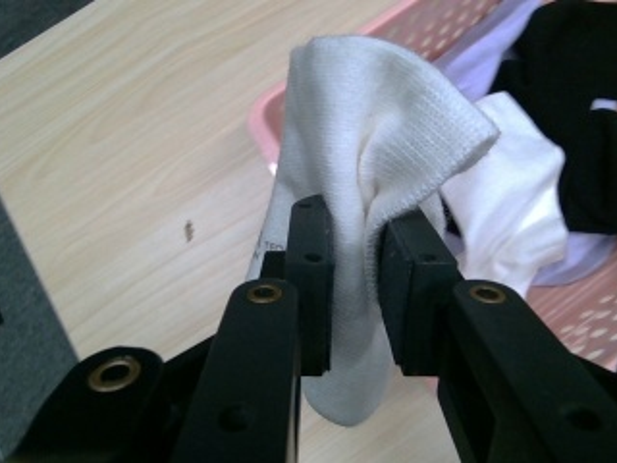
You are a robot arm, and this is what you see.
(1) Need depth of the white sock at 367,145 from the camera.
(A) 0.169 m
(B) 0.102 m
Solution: B
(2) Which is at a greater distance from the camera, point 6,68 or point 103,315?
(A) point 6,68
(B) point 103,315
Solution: A
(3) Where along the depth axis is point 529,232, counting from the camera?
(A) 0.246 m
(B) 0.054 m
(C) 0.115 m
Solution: A
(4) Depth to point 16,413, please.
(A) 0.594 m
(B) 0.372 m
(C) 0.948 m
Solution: C
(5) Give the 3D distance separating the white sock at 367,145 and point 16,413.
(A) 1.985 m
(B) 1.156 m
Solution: B
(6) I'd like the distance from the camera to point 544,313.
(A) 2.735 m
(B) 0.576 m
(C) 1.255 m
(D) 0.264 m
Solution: D
